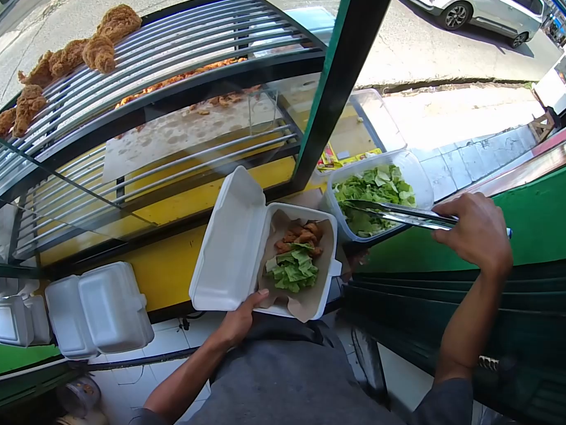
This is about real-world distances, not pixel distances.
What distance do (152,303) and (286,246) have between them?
305 mm

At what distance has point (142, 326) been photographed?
40.5 cm

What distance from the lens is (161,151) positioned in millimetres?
413

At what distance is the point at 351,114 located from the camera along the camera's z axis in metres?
0.606

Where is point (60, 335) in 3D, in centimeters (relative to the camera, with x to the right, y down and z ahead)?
(-47.7, 27.5, 33.9)

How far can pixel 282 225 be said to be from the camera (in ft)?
1.502

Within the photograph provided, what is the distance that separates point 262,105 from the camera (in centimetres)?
46.3

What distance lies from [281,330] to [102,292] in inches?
13.90

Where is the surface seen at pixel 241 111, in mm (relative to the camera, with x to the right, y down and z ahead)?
(-76, -196, 460)

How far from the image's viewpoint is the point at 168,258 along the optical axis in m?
0.494

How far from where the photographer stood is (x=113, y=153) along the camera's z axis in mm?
420

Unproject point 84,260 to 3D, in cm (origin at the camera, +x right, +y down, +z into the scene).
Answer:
(-42.2, 10.3, 41.3)

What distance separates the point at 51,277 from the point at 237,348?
0.472 meters

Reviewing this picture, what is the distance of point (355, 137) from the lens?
23.71 inches

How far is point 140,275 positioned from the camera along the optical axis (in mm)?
467
